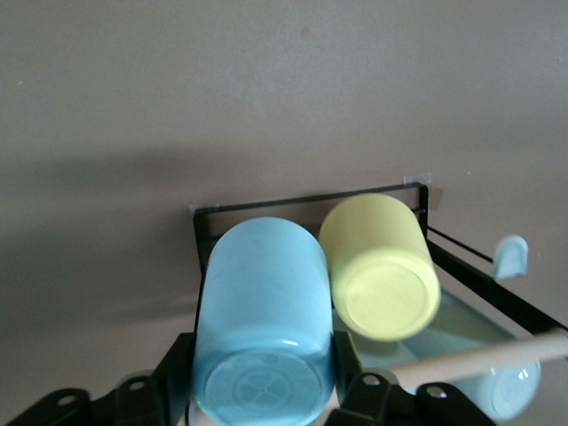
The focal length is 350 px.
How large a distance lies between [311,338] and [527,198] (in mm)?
370

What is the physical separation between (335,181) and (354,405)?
254mm

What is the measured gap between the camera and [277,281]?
148 millimetres

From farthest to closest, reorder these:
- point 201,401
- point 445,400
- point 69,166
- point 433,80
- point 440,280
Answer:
point 440,280 → point 433,80 → point 69,166 → point 201,401 → point 445,400

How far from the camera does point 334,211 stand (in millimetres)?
269

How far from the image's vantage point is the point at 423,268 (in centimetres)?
21.0

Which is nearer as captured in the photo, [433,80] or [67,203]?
[67,203]

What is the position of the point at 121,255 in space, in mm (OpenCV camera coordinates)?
(-153, 35, 316)

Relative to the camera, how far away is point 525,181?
377 millimetres

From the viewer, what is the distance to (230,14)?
27.6cm

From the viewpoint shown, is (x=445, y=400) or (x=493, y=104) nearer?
(x=445, y=400)

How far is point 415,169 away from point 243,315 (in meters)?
0.274

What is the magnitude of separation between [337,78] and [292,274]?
218mm

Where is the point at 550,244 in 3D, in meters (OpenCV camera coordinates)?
(0.317, 0.033, 0.410)

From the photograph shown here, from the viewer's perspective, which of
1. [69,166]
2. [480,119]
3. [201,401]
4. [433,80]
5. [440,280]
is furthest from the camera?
[440,280]

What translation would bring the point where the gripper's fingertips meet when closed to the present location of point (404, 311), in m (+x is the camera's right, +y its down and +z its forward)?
(0.085, -0.002, 0.053)

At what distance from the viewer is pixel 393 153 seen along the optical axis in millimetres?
338

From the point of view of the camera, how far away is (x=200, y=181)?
0.310m

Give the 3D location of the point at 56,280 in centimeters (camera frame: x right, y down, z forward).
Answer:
(-21.1, 5.9, 31.2)

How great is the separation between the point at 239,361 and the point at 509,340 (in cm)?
19.6

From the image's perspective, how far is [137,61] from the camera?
273 mm

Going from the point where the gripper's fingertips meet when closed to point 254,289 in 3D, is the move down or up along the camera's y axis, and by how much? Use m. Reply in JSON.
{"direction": "up", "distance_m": 0.032}

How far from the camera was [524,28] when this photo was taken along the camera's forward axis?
0.325 meters

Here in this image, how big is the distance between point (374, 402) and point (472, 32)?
0.346 meters

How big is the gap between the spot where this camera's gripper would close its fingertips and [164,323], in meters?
0.217

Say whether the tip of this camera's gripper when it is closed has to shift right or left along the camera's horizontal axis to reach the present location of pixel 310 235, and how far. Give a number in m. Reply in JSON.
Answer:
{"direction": "right", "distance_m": 0.023}
